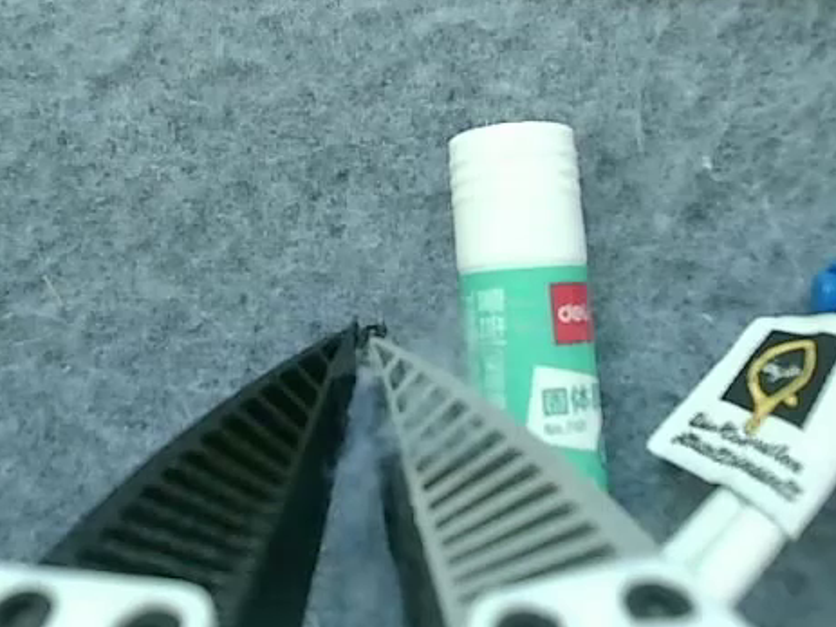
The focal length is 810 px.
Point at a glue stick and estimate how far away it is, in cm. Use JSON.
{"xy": [519, 228], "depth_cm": 11.9}
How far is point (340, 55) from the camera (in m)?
0.145
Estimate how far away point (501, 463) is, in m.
0.091
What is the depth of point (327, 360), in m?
0.116
